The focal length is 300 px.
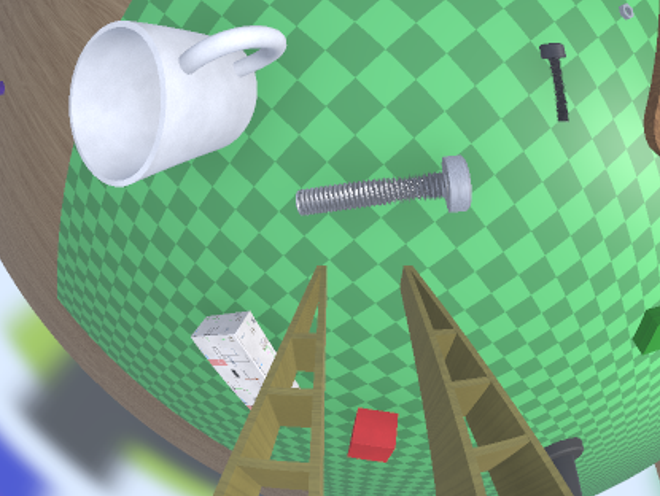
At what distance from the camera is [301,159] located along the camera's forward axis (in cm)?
17.5

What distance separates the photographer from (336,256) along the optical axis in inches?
7.93

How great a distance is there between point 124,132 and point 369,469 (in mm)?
513

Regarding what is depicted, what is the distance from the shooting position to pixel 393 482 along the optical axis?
0.39m

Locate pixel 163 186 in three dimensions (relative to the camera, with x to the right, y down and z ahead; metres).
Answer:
(-0.133, -0.048, 0.206)

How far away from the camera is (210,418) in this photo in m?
0.40

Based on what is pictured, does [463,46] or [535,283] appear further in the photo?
[535,283]

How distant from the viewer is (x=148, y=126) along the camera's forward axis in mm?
159

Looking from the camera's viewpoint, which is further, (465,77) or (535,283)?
(535,283)

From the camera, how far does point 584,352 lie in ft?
0.64

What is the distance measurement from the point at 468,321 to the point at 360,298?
86mm

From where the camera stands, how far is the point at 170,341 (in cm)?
30.6

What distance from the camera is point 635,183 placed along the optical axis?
0.12 meters

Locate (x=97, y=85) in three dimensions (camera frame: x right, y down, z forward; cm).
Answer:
(-12.9, -8.8, 11.0)

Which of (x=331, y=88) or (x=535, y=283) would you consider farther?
(x=535, y=283)

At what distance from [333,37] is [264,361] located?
0.25 meters

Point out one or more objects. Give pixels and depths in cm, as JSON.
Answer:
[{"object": "mug", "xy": [188, 97], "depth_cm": 10.3}, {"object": "cube", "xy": [372, 434], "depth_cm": 25.3}, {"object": "bolt", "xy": [393, 191], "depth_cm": 15.2}, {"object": "block", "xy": [654, 328], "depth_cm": 14.3}, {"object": "box", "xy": [237, 352], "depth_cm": 22.9}]

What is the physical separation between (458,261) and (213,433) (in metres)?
0.50
